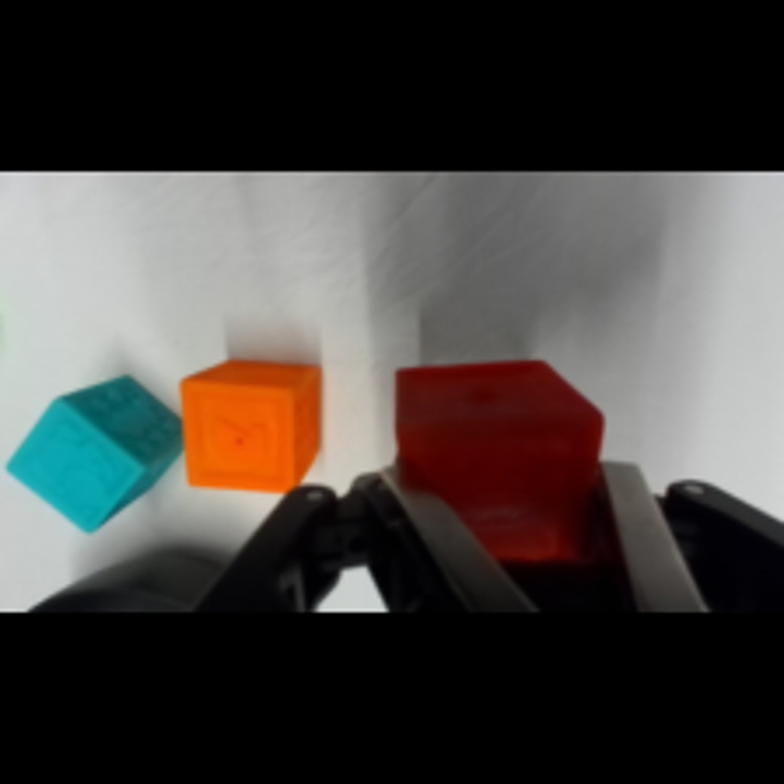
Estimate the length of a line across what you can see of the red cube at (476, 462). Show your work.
Actual size ~ 5.1 cm
Opposite edges: (400, 462), (596, 462)
Size in pixels = 596 - 400 = 196 px
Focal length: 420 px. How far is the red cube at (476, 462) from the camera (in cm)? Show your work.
Distance from the camera = focal length * actual size / size in pixels = 420 * 5.1 / 196 = 10.9 cm
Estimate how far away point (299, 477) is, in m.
0.213
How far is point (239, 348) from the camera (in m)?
0.241
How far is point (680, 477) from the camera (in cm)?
23.9
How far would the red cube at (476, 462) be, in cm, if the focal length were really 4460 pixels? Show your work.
Distance from the camera = focal length * actual size / size in pixels = 4460 * 5.1 / 196 = 116.1 cm
